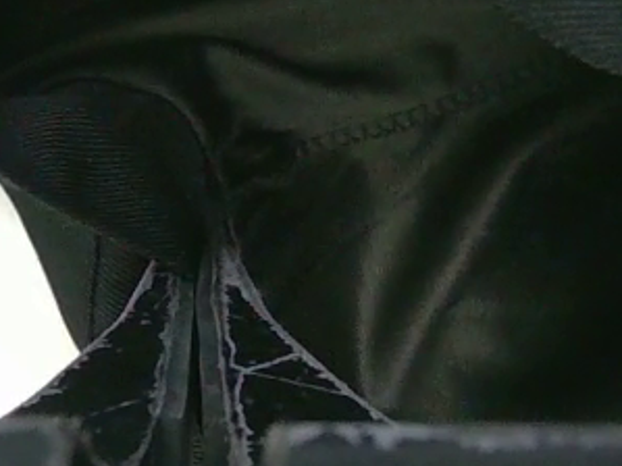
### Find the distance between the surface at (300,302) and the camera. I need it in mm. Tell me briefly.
193 mm.

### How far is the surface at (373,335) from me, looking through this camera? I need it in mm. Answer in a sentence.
The surface at (373,335) sits about 205 mm away.

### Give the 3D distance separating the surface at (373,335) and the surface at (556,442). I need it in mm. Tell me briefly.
169 mm or so.

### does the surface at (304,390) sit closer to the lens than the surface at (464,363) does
yes

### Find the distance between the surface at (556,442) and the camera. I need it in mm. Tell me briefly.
36 mm.

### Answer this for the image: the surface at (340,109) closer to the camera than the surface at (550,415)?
yes

